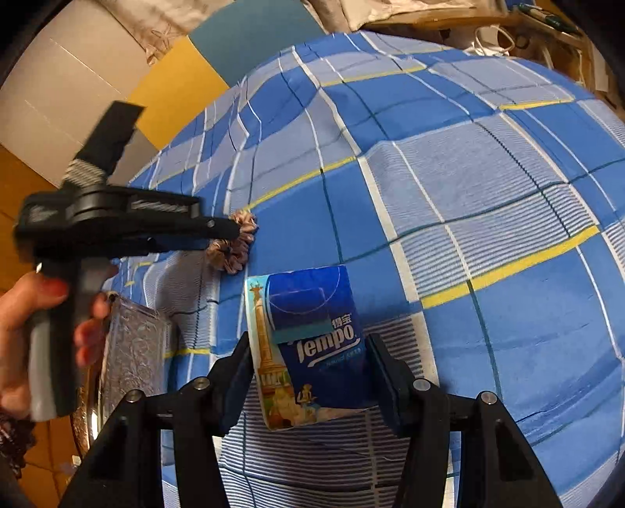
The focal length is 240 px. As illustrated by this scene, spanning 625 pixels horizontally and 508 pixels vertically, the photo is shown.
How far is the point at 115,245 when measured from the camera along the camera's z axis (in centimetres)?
15.7

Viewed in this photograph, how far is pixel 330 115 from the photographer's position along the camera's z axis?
25.2 cm

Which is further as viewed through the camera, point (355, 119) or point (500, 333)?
point (355, 119)

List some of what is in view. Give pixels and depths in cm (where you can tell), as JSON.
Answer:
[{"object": "cloth", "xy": [468, 176], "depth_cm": 14.8}, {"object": "scrunchie", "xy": [232, 244]}, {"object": "blue Tempo tissue pack", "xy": [308, 344], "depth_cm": 9.9}, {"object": "embossed metal tin", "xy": [129, 351], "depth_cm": 17.1}]

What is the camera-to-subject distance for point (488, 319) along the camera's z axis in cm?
10.9

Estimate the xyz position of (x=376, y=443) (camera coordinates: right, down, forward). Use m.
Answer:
(0.037, 0.097, 0.109)

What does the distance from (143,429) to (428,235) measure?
0.595 ft

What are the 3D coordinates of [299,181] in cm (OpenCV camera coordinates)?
(-1.2, -9.6, 24.0)

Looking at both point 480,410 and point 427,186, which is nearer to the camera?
point 480,410

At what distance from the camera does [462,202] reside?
144 millimetres

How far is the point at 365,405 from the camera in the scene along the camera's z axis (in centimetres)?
9.4

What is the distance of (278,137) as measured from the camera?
1.020 feet

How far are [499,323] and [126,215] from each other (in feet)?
0.74

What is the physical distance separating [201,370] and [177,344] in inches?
2.27

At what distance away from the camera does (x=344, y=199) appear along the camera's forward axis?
199 millimetres

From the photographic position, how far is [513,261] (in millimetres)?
111

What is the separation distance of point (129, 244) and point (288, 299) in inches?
6.66

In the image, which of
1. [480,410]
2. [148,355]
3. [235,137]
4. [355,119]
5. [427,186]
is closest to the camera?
[480,410]
